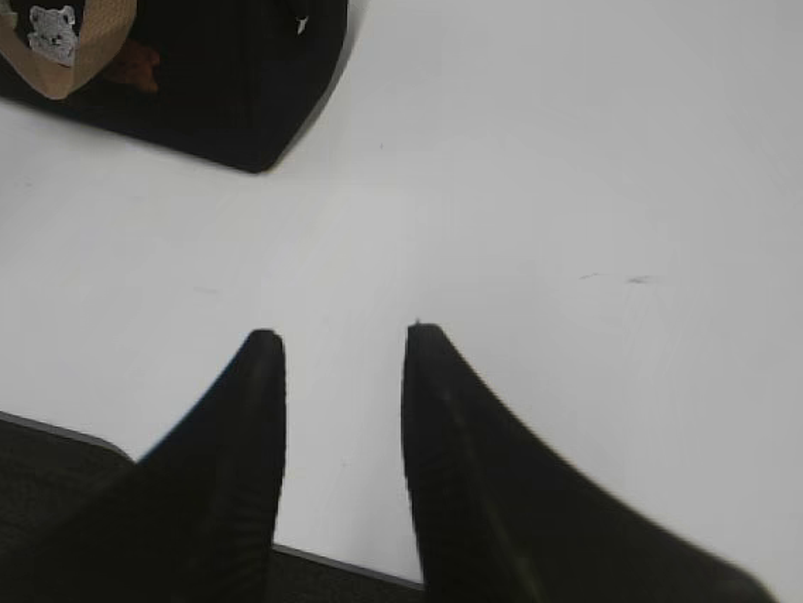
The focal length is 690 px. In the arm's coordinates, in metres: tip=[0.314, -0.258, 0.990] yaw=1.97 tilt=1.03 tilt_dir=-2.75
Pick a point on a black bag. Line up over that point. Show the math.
Black bag: pixel (223, 38)
Where the gripper would land: (334, 587)
Offset right in the image ≈ -0.056 m
Offset up in the image ≈ 0.237 m
Image right, in the arm's axes = (cos(yaw), sin(yaw)) = (cos(1.97), sin(1.97)) = (-0.389, 0.921)
Image up, in the arm's axes = (-sin(yaw), cos(yaw)) = (-0.921, -0.389)
Move = offset right * image right + offset up * image up = -0.056 * (-0.389, 0.921) + 0.237 * (-0.921, -0.389) = (-0.196, -0.144) m
New position = tip + move = (0.314, -0.258) + (-0.196, -0.144) = (0.118, -0.402) m
Length of the move = sqrt((-0.196)^2 + (-0.144)^2) = 0.243 m
Lined up before moving (within 0.02 m)? 0.243 >= 0.02, so no
